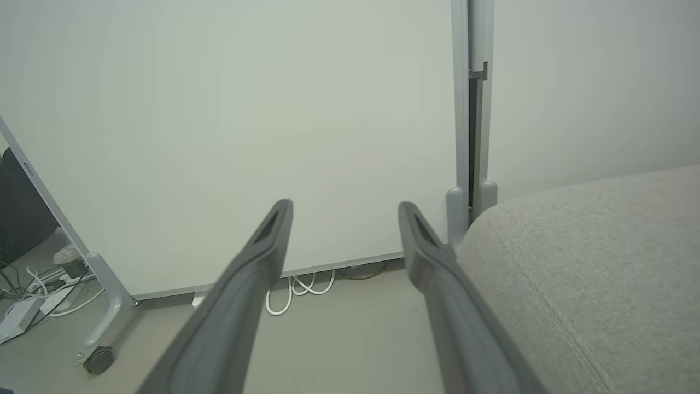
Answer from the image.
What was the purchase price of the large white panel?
The photograph cannot show that.
Tell me how far into the scene the point at x=123, y=25 sits, measured from the camera.
455mm
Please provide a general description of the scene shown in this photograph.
Two grey gripper fingers extend into an indoor view facing large white panels with metallic frames, one of which has a visible caster. A light grey fabric-covered object, resembling upholstered furniture, occupies the right side. White cables lie on the grey floor beneath the panel and at the left.
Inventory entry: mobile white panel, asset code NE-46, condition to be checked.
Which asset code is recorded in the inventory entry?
The recorded asset code is NE-46.
